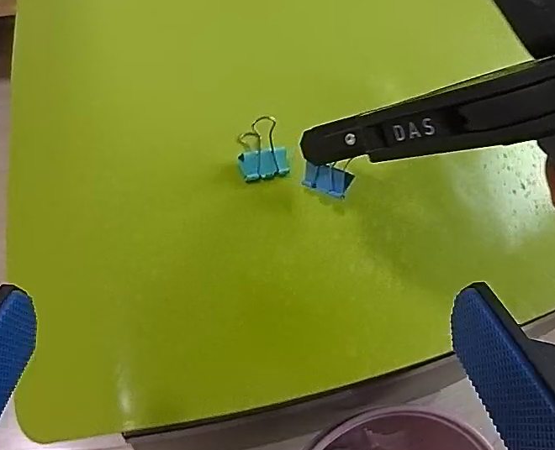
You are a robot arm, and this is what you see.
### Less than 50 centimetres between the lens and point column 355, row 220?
Yes.

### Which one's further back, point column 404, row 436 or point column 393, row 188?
That's point column 404, row 436.

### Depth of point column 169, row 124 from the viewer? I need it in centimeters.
Somewhere near 28.4 centimetres.

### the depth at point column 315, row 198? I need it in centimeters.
I'd say 28.0 centimetres.

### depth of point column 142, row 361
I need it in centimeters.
Somewhere near 21.8 centimetres.

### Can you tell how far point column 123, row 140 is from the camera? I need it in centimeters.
Around 27.2 centimetres.

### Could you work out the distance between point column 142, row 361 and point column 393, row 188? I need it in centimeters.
roughly 16.8 centimetres

